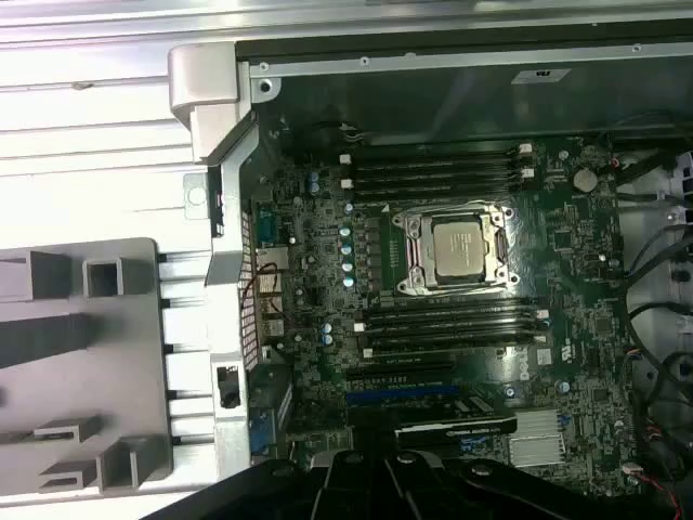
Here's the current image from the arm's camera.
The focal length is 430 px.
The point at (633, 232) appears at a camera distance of 0.365 m.
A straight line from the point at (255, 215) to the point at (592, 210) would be 0.283 m long.
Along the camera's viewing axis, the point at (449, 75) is 0.226 m out.
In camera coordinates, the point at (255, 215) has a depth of 0.337 m.
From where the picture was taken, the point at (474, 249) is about 0.353 m away.
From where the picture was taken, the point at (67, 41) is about 0.381 m away.
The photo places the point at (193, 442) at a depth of 0.369 m.
